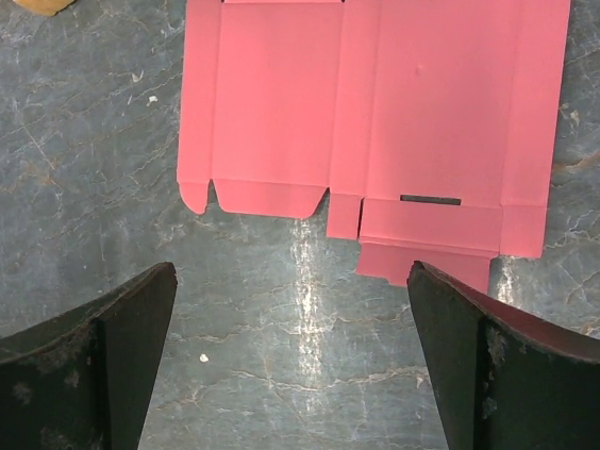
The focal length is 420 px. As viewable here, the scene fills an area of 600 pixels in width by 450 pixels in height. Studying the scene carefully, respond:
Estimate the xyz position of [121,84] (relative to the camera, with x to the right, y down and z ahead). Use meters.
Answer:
(-0.144, -0.113, 0.331)

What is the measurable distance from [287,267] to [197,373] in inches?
4.51

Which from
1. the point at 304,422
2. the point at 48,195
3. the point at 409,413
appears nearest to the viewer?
the point at 409,413

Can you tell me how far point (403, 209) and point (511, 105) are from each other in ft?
0.270

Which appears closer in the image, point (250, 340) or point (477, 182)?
point (477, 182)

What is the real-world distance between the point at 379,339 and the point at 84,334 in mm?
208

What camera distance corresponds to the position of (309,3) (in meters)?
0.263

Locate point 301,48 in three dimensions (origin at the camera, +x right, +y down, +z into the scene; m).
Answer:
(0.001, -0.115, 0.270)

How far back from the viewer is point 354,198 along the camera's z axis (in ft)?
0.869

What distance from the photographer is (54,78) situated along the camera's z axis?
35.8cm

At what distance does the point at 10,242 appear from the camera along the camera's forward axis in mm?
390

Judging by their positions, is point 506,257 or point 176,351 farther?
point 176,351

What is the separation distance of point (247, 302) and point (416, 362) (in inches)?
4.74

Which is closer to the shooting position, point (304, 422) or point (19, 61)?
point (304, 422)

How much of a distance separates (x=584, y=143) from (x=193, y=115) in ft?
0.798

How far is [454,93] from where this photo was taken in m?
0.241

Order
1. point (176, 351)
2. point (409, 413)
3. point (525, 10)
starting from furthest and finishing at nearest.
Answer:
point (176, 351)
point (409, 413)
point (525, 10)

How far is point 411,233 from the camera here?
0.252 m

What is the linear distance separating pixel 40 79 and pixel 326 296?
31.8 centimetres

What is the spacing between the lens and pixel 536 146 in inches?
8.93

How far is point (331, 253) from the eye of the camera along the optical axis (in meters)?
0.274

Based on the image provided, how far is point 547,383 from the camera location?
70mm

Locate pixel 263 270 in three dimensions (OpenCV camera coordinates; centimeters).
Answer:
(-2.6, 3.2, 29.2)
